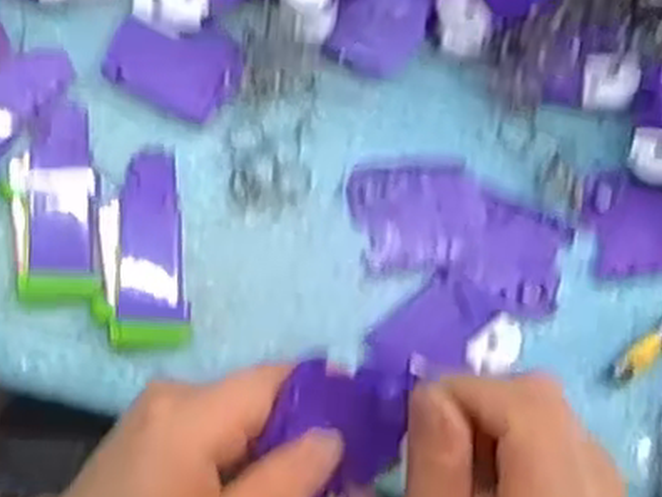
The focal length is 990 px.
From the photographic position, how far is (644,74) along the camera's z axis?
480mm

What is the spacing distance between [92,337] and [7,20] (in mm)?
150

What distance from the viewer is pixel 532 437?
0.325 meters

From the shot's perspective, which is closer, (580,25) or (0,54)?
(0,54)

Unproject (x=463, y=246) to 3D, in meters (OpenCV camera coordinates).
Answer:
(0.062, -0.001, 0.477)

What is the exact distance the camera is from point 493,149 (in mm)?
490

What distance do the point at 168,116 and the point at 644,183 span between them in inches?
8.95

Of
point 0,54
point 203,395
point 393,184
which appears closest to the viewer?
point 203,395

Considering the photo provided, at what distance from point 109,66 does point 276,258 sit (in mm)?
119

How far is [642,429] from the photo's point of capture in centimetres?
47.9

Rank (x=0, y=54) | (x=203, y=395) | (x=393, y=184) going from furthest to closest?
(x=393, y=184) → (x=0, y=54) → (x=203, y=395)

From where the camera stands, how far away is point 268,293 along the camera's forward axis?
462 millimetres

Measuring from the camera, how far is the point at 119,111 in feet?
1.488

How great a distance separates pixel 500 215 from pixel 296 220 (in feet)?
0.323

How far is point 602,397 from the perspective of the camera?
48.4cm

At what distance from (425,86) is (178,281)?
0.152 meters

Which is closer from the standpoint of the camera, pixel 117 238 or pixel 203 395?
pixel 203 395

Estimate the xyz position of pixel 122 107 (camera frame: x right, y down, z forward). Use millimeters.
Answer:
(-97, -66, 454)

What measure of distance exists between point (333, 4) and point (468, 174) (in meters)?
0.103

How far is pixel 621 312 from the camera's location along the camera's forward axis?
0.493m

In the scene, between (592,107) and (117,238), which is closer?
(117,238)

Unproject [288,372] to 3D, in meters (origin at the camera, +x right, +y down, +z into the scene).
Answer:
(-0.015, 0.042, 0.334)

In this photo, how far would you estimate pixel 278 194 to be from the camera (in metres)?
0.468
